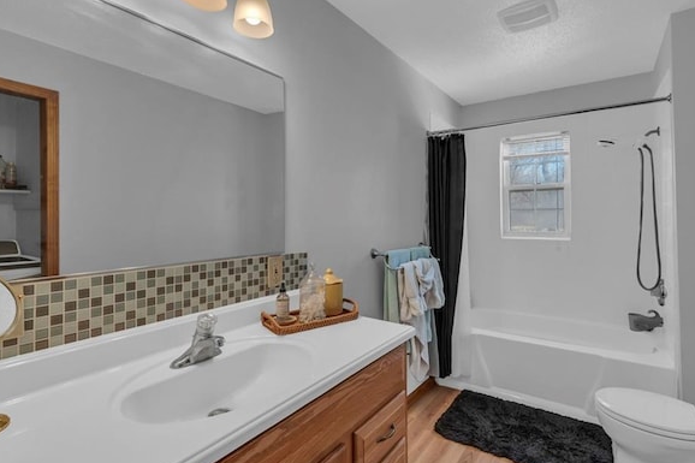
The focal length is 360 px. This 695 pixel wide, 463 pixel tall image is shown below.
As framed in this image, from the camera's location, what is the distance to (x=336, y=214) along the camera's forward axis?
1.87 metres

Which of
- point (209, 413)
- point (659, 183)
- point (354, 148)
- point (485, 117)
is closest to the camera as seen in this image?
point (209, 413)

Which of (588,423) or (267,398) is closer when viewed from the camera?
(267,398)

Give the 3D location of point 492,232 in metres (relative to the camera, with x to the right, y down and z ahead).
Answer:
(1.35, 0.01, 3.31)

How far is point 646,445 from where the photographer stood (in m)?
1.43

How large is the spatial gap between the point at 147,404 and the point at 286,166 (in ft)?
3.31

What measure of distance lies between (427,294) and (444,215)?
67cm

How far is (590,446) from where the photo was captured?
77.3 inches

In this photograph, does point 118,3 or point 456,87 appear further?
point 456,87

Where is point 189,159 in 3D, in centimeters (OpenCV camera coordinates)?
(-54, -25, 126)

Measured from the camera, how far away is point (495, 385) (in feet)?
8.47

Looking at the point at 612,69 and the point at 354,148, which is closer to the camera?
the point at 354,148

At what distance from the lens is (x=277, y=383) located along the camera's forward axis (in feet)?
3.48

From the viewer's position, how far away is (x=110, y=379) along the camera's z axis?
934 mm

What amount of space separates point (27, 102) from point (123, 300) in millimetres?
558

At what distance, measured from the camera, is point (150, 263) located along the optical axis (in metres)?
1.15

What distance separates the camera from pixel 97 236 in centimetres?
105

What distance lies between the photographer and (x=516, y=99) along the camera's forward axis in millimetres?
3175

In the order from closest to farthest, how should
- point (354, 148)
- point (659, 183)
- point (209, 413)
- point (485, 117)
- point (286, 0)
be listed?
point (209, 413), point (286, 0), point (354, 148), point (659, 183), point (485, 117)

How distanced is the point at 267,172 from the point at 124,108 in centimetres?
55

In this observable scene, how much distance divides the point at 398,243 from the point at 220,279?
52.9 inches

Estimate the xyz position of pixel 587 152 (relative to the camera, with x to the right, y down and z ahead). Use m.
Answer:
(1.96, -0.65, 2.87)

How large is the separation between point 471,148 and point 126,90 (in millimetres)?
2924
